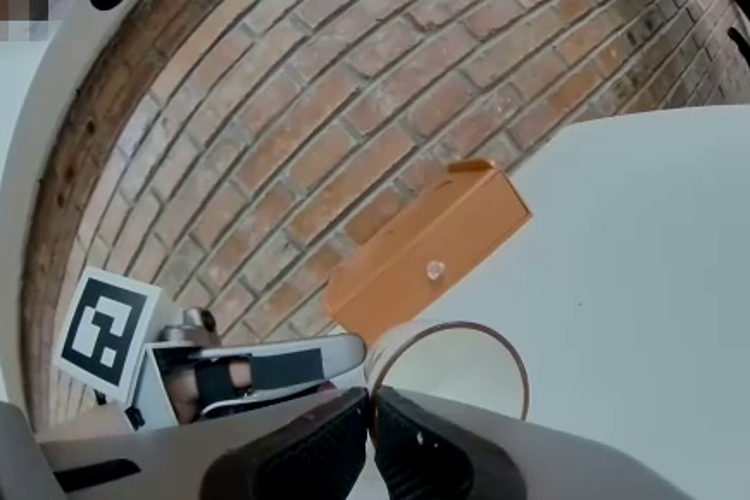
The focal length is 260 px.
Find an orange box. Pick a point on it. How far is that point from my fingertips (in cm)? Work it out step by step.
Where the fingertips would meet: at (351, 386), depth ≈ 10.7 cm
Orange box: at (471, 211), depth ≈ 25.2 cm
Ahead = object depth - fingertip depth = 25.2 - 10.7 = 14.5 cm
Right of the fingertips ≈ 11.2 cm
Down from the fingertips ≈ -10.6 cm
Total distance = sqrt(ahead^2 + right^2 + down^2) = sqrt(14.5^2 + 11.2^2 + (-10.6)^2) = 21.2 cm
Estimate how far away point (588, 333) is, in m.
0.126
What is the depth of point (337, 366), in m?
0.154
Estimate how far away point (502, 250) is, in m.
0.255
